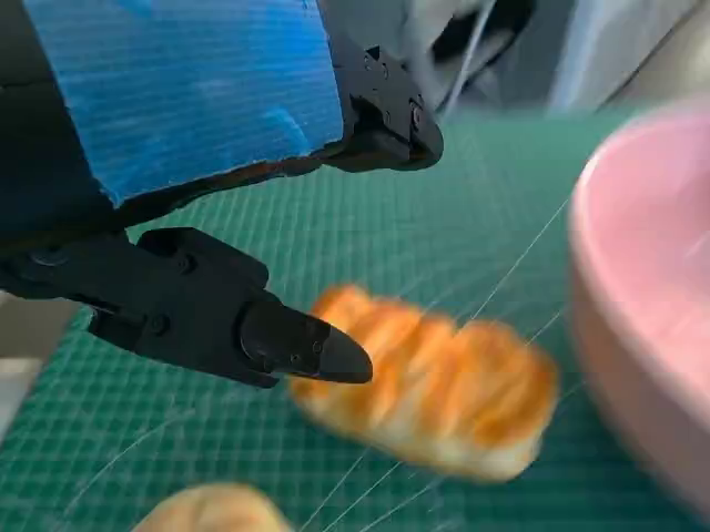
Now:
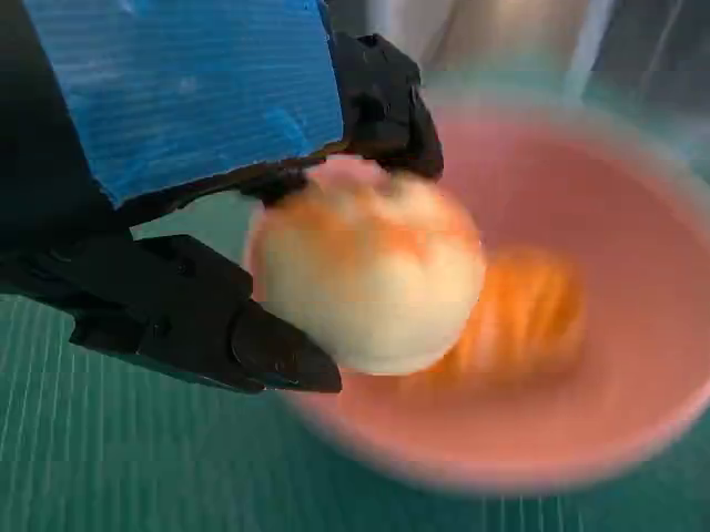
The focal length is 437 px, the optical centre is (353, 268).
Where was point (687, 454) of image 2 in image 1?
out of view
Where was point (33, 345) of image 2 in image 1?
[226, 231]
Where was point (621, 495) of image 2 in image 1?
out of view
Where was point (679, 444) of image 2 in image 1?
out of view
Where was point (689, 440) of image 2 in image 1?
out of view
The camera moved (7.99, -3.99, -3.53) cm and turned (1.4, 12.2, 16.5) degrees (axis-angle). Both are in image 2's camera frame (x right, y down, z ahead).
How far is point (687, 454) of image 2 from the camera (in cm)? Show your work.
Same point in image 1: out of view, so can't triangulate
Estimated depth ≈ 21.7 cm
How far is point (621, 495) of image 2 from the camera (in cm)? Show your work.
Same point in image 1: out of view, so can't triangulate
Estimated depth ≈ 20.7 cm
